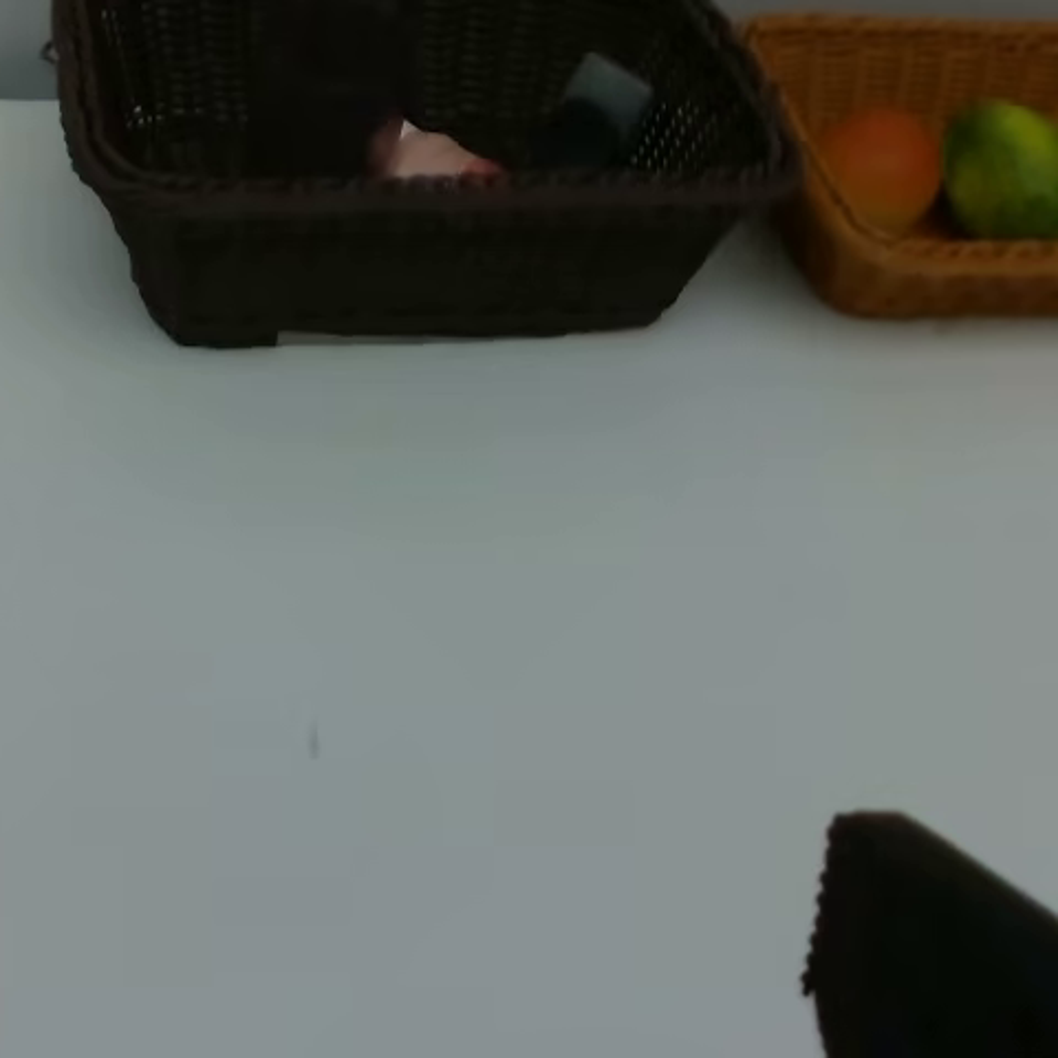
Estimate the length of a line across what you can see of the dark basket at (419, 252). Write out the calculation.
Real size ≈ 29.0 cm
Edges: (76, 174), (794, 174)
Size in the image = 794 − 76 = 718 px
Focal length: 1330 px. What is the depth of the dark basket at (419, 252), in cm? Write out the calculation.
Depth = focal length × real size ÷ size in the image = 1330 × 29.0 ÷ 718 = 53.7 cm
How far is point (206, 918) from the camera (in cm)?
42.6
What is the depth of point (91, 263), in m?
0.63
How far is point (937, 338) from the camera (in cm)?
67.4
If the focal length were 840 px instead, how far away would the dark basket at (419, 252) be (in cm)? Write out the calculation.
Depth = focal length × real size ÷ size in the image = 840 × 29.0 ÷ 718 = 33.9 cm
